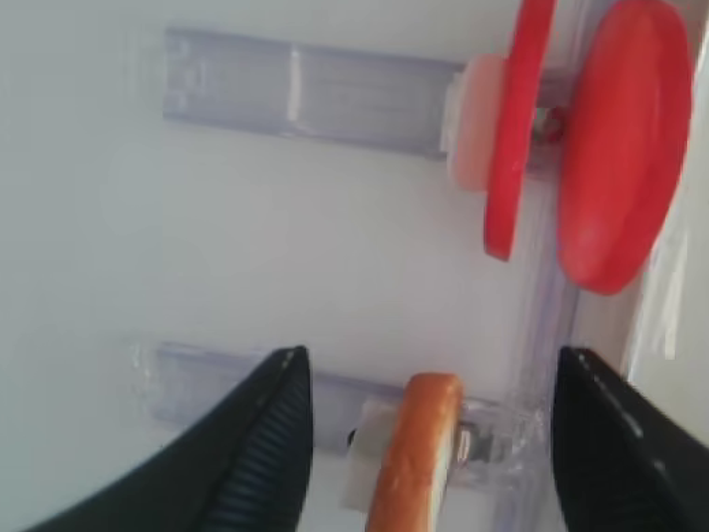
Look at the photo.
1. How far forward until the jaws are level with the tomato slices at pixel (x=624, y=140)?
approx. 2.1 inches
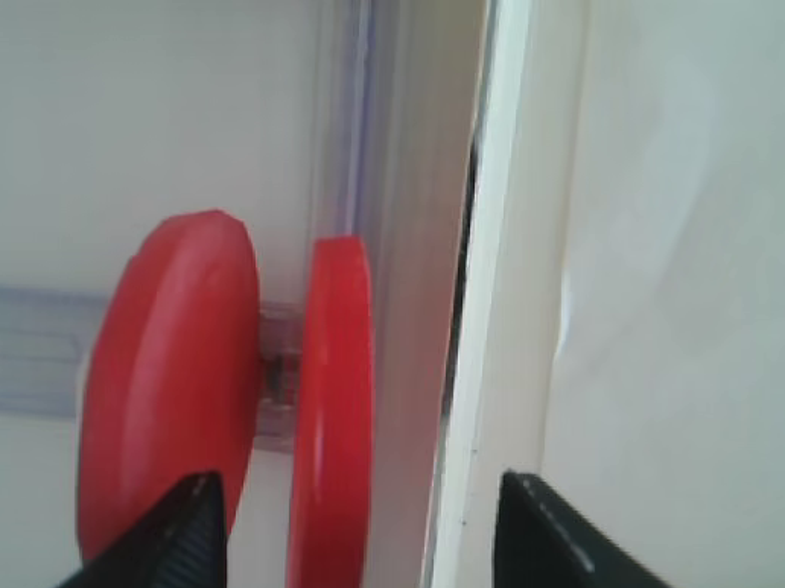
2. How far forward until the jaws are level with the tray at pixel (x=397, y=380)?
approx. 2.6 inches
